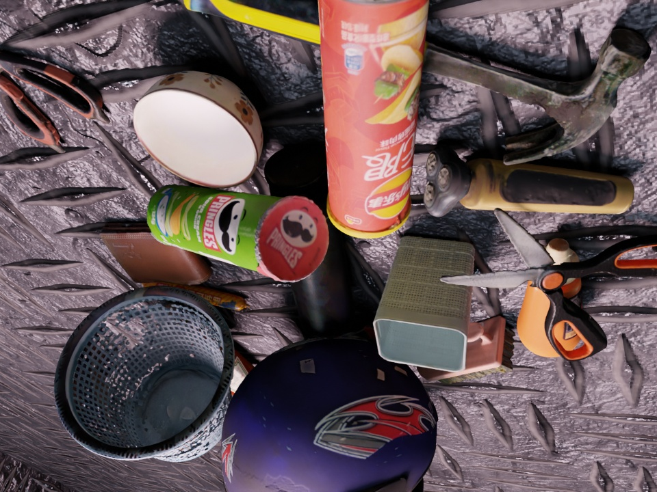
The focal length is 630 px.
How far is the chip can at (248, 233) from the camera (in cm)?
60.2
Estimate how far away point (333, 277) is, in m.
0.631
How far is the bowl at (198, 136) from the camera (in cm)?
55.7
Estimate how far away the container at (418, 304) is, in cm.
65.1
